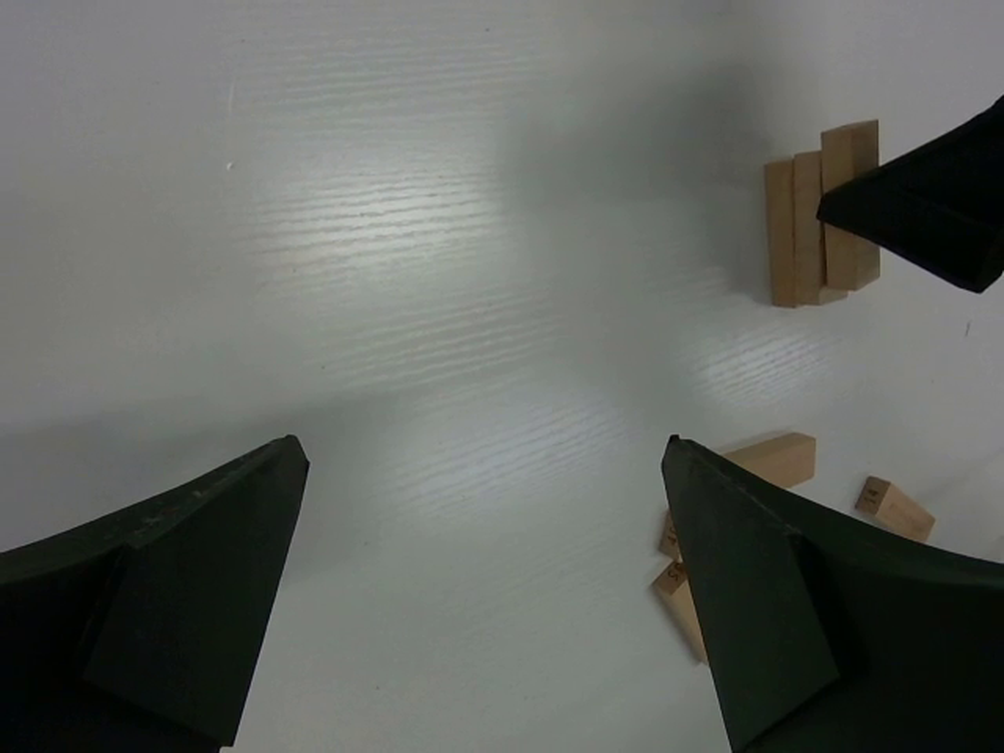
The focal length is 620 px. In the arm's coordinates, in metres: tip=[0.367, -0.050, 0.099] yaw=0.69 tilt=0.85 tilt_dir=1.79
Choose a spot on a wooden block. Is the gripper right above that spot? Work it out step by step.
Wooden block: at (880, 501)
Spot straight below the gripper: (375, 397)
Gap right in the image: about 0.327 m
Gap up in the image: about -0.097 m
Image right, in the arm's axes = (cos(yaw), sin(yaw)) = (cos(0.69), sin(0.69)) = (0.771, 0.637)
Image up, in the arm's axes = (-sin(yaw), cos(yaw)) = (-0.637, 0.771)
Move = gap right * image right + gap up * image up = 0.327 * (0.771, 0.637) + (-0.097) * (-0.637, 0.771) = (0.314, 0.134) m
New position = tip + move = (0.367, -0.050) + (0.314, 0.134) = (0.681, 0.084) m
Distance to move = sqrt(0.314^2 + 0.134^2) = 0.341 m
Lined up (within 0.02 m)? 0.341 >= 0.02, so no
